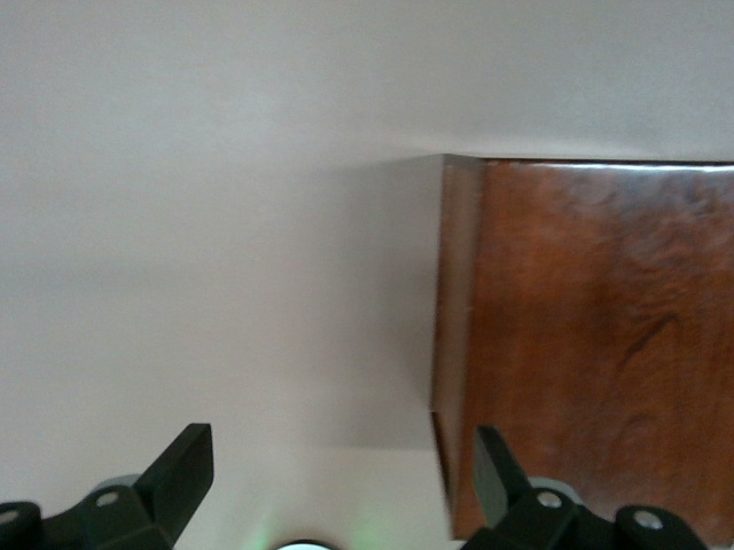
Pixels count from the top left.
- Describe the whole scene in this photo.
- Two gripper fingers reach in from the bottom of the view, in front of a plain pale surface. On the right is a boxy object with a glossy, reddish-brown wood-look finish, and part of a round, bright object shows at the bottom edge.
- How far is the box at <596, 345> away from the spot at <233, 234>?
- 16.6 inches
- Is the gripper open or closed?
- It is open.
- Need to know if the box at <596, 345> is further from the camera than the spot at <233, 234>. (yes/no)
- no
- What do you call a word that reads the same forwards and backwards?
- A palindrome
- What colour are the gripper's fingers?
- The gripper's fingers are black.
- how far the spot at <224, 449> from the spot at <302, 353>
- 7.8 inches
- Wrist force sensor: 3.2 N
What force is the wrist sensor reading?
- The wrist sensor is reading 3.2 N.
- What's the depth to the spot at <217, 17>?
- 19.3 inches
